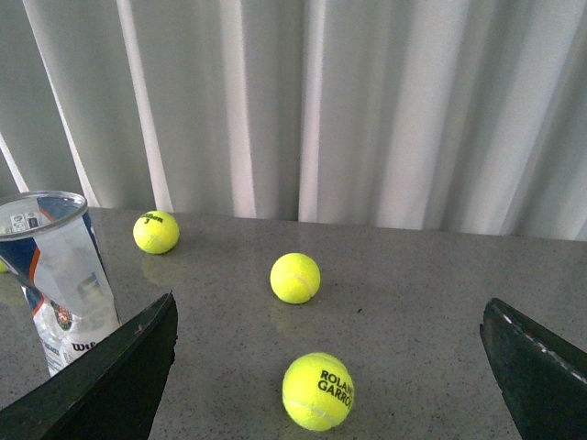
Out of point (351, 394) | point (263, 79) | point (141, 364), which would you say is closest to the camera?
point (141, 364)

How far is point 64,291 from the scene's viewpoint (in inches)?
10.65

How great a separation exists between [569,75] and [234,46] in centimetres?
50.1

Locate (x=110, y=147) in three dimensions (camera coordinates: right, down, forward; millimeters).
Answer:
(-342, -144, 677)

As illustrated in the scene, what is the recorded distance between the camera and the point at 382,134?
24.80 inches

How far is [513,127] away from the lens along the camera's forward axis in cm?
58.3

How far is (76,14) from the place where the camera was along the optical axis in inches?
21.96

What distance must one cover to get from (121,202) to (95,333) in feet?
1.606

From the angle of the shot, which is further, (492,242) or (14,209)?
(492,242)

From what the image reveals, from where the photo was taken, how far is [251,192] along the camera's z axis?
0.673 m

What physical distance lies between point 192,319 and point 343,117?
38.7 centimetres

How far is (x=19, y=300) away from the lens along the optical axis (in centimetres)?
49.1

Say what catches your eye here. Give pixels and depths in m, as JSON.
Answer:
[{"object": "can", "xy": [56, 275], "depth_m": 0.261}]

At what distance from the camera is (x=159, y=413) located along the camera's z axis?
1.168ft

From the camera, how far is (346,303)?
498 millimetres

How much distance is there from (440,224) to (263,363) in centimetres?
47.9

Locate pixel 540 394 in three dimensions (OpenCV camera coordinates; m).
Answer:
(0.053, 0.037, 0.078)

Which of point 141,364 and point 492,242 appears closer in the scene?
point 141,364
